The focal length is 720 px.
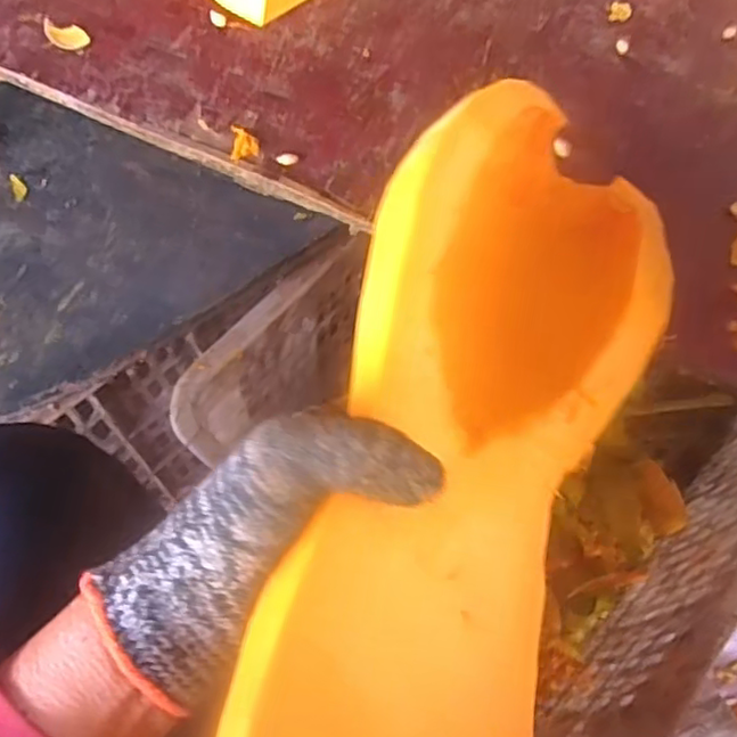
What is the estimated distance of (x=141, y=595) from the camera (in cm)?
22.6

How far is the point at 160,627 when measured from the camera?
0.743 ft

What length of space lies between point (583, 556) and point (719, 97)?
15.41 inches

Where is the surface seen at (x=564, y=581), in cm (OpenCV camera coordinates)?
(18.0, 20.1, 65.0)

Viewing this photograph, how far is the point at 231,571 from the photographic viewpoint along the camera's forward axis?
22.5 centimetres

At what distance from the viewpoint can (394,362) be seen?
25.9cm

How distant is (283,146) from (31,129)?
0.709ft

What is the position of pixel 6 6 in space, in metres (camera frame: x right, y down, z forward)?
(-0.254, -0.248, 0.519)

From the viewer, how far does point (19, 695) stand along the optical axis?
21.9cm

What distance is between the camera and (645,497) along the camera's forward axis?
0.67 meters

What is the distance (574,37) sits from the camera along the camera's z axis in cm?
51.3

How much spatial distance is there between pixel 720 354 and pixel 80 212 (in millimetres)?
419

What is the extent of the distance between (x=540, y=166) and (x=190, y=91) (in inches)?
9.05

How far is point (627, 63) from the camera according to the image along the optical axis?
50.2 cm

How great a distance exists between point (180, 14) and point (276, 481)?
416 millimetres

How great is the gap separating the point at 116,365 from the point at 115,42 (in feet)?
0.73

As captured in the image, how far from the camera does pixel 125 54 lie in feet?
1.63

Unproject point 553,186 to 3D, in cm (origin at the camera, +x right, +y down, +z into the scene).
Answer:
(9.9, -9.5, 40.2)
